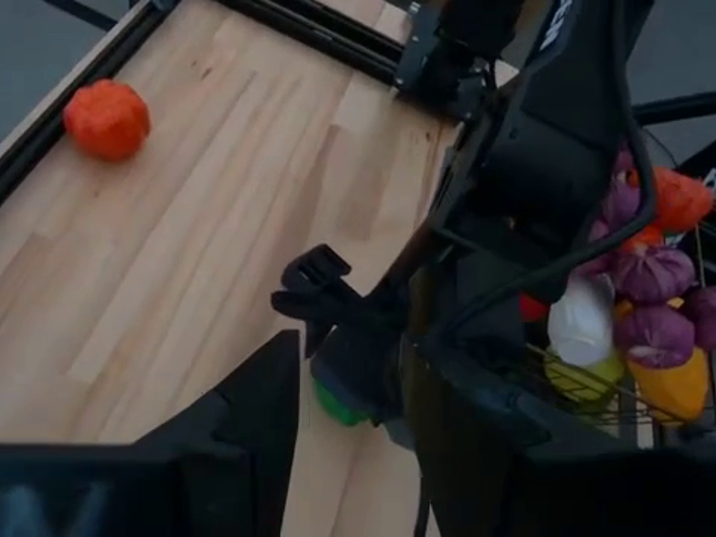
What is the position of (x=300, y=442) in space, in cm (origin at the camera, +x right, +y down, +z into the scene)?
(-5.1, 15.4, 42.4)

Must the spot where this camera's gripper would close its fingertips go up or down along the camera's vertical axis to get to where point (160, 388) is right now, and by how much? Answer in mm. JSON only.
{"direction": "down", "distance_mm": 83}

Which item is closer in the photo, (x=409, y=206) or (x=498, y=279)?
(x=498, y=279)

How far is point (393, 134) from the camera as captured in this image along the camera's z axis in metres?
0.65

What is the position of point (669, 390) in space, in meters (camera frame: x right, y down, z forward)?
(0.257, 0.101, 0.422)

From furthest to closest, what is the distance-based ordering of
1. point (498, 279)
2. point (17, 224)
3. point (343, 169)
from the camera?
point (343, 169) → point (17, 224) → point (498, 279)

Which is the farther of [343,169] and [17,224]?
[343,169]

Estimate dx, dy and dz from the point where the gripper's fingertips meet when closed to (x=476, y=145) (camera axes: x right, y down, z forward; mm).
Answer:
(62, -85, 153)

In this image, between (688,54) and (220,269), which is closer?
(220,269)

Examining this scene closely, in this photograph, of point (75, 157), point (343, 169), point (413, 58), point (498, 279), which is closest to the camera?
point (498, 279)

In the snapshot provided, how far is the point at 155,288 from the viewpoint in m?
0.44

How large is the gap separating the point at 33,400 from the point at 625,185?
497 mm

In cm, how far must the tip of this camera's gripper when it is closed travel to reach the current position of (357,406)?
21.0

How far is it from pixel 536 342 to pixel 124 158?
45.2cm

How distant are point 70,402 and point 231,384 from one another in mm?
371

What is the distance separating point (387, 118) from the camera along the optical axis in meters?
0.66

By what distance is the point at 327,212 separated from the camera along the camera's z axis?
549mm

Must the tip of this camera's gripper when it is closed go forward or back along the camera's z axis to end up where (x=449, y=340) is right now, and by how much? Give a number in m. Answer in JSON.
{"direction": "forward", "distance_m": 0.118}

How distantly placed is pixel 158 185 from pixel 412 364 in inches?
17.90

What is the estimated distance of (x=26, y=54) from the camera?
1460mm

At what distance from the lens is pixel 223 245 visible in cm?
48.1

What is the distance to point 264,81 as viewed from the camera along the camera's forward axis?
1.984 ft

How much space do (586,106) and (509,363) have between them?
0.14m

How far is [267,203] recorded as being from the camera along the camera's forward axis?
20.64 inches

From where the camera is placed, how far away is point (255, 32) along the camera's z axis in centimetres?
64.1

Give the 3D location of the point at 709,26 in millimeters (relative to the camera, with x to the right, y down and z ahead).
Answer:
(2359, -1636, 3484)

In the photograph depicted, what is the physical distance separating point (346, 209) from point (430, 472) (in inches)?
19.02
